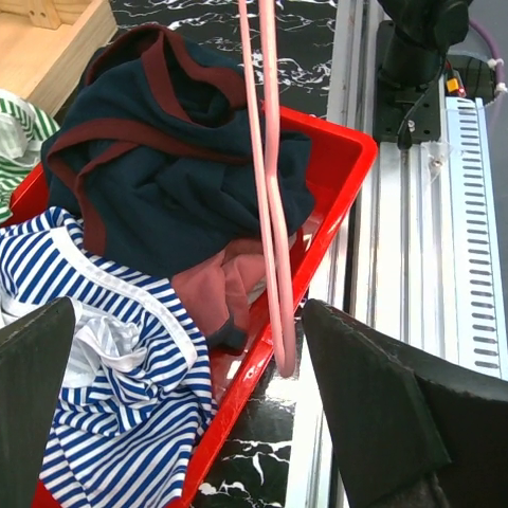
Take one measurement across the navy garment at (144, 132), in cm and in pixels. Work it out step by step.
Actual size ≈ 20.6 cm
Endpoints: (134, 29), (160, 276)
Size in the image = √((160 − 134)² + (276 − 29)²) = 248 px
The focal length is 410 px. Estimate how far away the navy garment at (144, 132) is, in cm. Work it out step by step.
Depth = focal length × actual size ÷ size in the image = 410 × 20.6 ÷ 248 = 34.1 cm
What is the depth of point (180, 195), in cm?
32.1
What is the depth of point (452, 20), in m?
0.382
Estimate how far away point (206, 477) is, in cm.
34.5
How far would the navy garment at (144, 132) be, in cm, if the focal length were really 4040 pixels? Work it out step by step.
Depth = focal length × actual size ÷ size in the image = 4040 × 20.6 ÷ 248 = 335.6 cm
